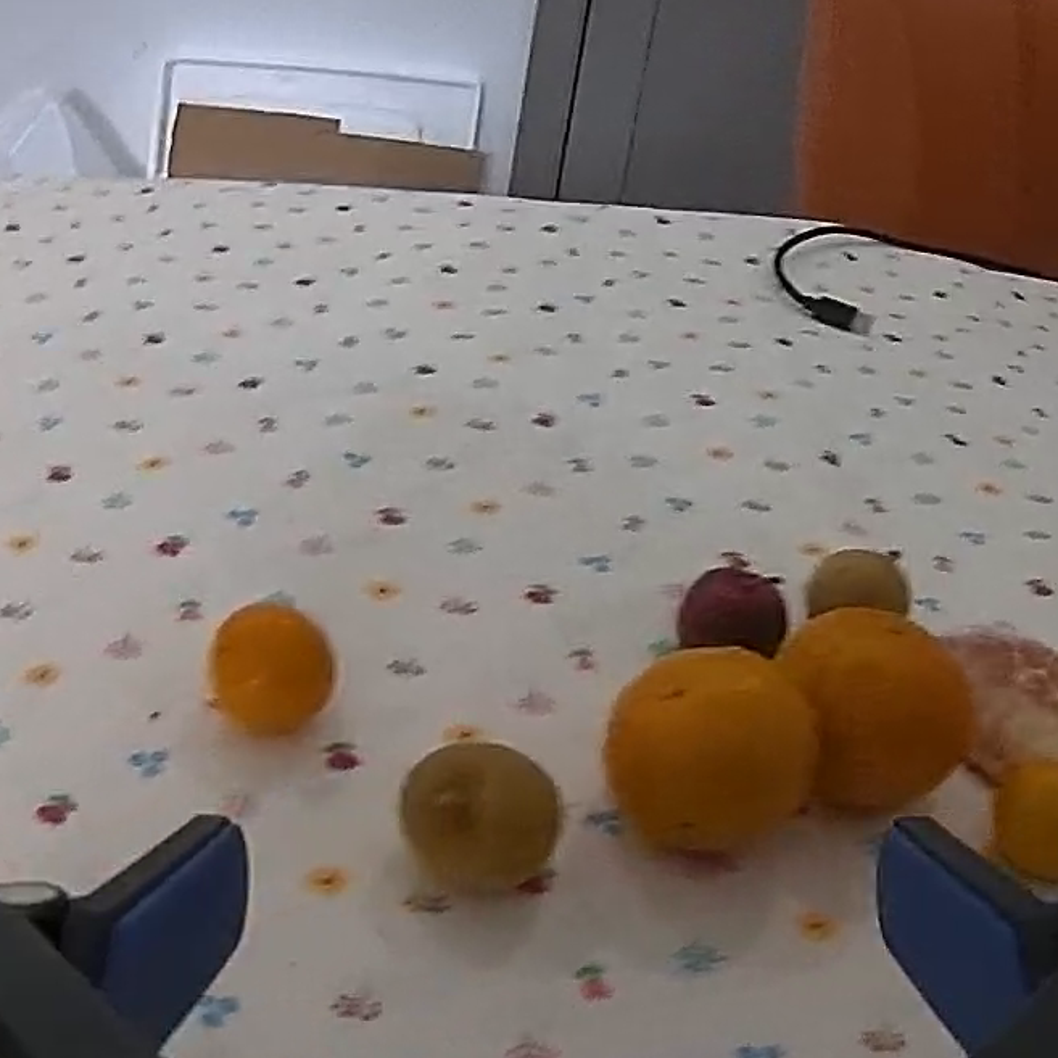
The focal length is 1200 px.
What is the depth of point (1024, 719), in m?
0.25
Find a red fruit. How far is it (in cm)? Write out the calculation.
Location: (736, 604)
Opposite edges: (680, 603), (785, 615)
Span in pixels = sqrt((785 - 680)^2 + (615 - 603)^2) = 106 px
Actual span ≈ 2.4 cm
Distance = focal length * actual span / span in pixels = 1200 * 2.4 / 106 = 27.2 cm
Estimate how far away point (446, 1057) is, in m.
0.18
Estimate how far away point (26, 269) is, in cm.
40.2
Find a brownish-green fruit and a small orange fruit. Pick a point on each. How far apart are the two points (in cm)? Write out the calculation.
Brownish-green fruit: pixel (477, 809), depth ≈ 19.8 cm
Small orange fruit: pixel (271, 664), depth ≈ 22.5 cm
Difference across the image ≈ 4.7 cm
Depth difference = 22.5 - 19.8 = 2.7 cm
Total distance = sqrt(difference across the image^2 + depth difference^2) = sqrt(4.7^2 + 2.7^2) = 5.4 cm
